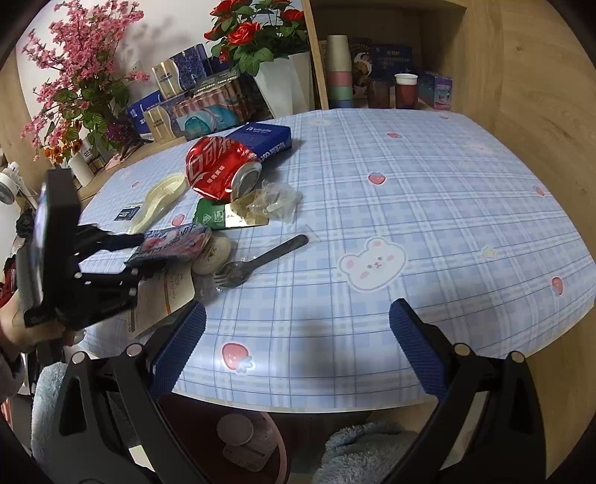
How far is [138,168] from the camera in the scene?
22.15 inches

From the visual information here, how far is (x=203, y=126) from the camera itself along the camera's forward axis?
1.887ft

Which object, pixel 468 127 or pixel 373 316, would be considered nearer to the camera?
pixel 373 316

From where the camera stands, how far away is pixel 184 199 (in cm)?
35.5

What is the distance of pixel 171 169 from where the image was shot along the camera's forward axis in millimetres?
463

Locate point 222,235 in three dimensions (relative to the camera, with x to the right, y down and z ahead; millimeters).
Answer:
(-95, -4, 275)

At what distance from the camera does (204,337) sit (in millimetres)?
188

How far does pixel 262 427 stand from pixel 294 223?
1.508 feet

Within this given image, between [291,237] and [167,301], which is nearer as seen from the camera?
[167,301]

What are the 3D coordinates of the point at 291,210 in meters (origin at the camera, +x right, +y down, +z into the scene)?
(-0.009, -0.034, 0.271)

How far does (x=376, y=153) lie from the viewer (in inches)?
13.55

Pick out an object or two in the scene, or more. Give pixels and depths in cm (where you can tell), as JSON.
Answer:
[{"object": "blue box", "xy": [261, 138], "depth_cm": 36.1}, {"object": "furry blue cushion", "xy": [354, 458]}, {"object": "black plastic fork", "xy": [261, 261], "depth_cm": 23.5}, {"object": "brown bin", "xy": [242, 443]}, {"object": "crushed red can", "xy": [220, 168], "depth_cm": 30.3}, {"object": "blue plaid table", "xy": [428, 194], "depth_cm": 26.2}]

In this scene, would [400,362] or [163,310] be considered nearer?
[400,362]

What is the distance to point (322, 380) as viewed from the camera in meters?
0.151

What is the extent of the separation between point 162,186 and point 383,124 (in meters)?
0.479

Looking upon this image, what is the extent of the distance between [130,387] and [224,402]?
0.151 meters

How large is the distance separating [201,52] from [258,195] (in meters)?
0.719

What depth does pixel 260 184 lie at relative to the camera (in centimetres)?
33.1
